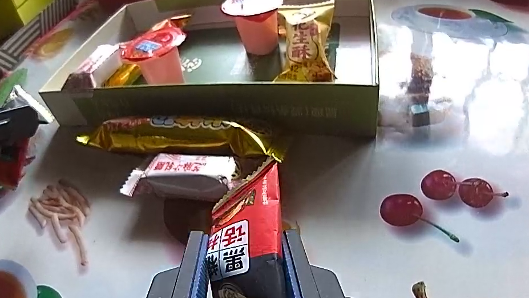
- the gold packet at 132,133 physical width (cm): 2.0
- shallower of the green-lined shallow box at 338,102 and the gold packet at 132,133: green-lined shallow box
- distance the gold packet at 132,133 to the green-lined shallow box at 338,102 (cm): 11.9
